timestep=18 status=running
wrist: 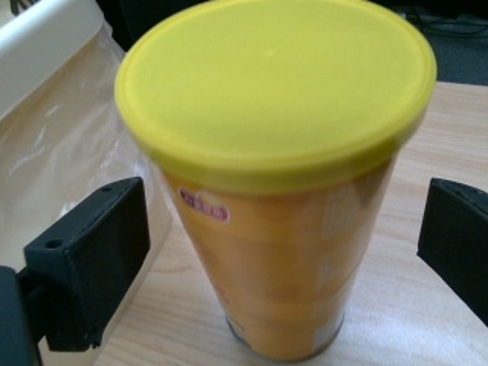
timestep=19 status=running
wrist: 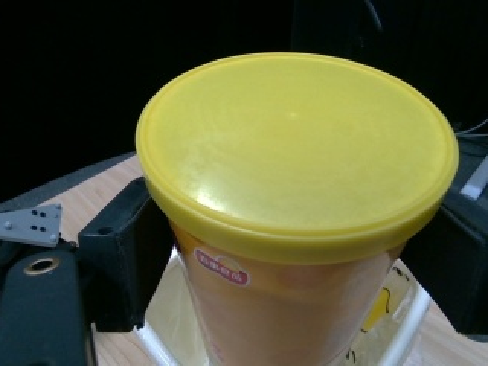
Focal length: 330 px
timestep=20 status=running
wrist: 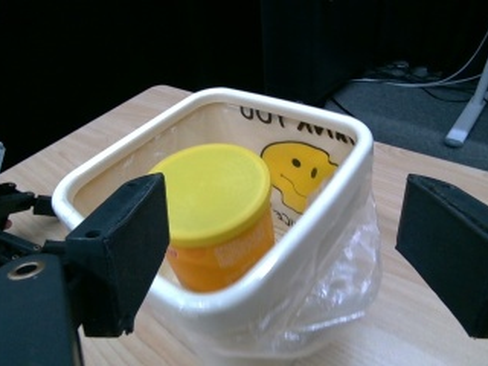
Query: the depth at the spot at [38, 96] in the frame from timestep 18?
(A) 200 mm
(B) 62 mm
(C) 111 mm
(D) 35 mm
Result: C
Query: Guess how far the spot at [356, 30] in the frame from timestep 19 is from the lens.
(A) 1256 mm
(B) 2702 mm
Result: A
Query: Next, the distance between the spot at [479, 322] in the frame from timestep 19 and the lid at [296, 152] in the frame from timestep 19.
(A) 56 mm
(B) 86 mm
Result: A
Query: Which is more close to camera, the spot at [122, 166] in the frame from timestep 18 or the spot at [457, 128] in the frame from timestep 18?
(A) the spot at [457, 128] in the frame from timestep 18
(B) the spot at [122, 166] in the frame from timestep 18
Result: B
